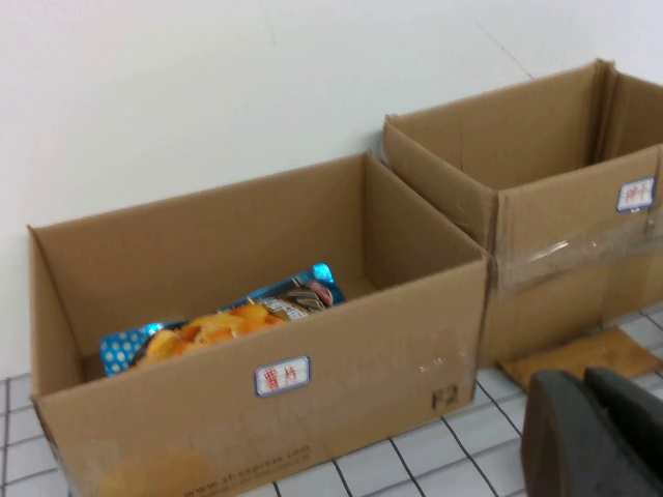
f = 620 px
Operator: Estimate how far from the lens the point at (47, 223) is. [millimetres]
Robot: It's 533 millimetres away.
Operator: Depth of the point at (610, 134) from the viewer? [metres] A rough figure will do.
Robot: That's 0.66 metres.
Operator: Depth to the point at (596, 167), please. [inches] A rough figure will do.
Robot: Depth: 18 inches.
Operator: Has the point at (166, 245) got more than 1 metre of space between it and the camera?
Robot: nope
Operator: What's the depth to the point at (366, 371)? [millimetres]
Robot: About 446 millimetres from the camera.
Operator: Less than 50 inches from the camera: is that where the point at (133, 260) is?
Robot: yep
